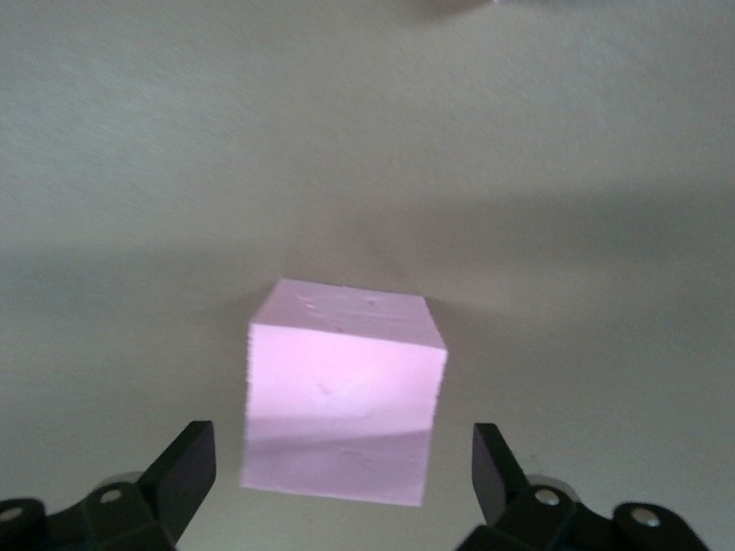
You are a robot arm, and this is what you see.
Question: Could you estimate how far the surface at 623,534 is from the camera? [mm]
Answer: It's roughly 93 millimetres from the lens.

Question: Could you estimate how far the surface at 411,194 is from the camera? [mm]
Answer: It's roughly 184 millimetres from the lens.

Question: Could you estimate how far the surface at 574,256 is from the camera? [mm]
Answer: It's roughly 191 millimetres from the lens.

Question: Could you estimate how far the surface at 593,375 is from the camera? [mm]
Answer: It's roughly 204 millimetres from the lens.

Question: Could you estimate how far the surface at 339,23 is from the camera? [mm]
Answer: It's roughly 168 millimetres from the lens.

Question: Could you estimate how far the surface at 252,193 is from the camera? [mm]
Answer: It's roughly 183 millimetres from the lens.

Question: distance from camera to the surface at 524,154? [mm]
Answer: It's 181 millimetres away.

